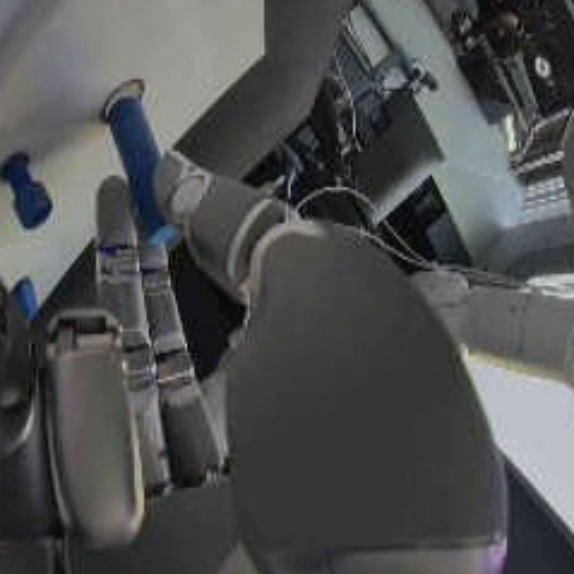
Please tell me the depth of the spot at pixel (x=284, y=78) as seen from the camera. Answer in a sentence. The camera is separated from the spot at pixel (x=284, y=78) by 30.7 cm.
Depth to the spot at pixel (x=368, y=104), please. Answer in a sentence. In camera coordinates, the spot at pixel (x=368, y=104) has a depth of 142.8 cm.
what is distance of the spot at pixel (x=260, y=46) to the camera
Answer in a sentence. The spot at pixel (x=260, y=46) has a depth from the camera of 20.1 cm.
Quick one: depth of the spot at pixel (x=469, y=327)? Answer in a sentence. From the viewpoint of this photo, the spot at pixel (x=469, y=327) is 44.7 cm away.
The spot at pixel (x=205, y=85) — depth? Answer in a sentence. From the look of it, the spot at pixel (x=205, y=85) is 18.3 cm from the camera.
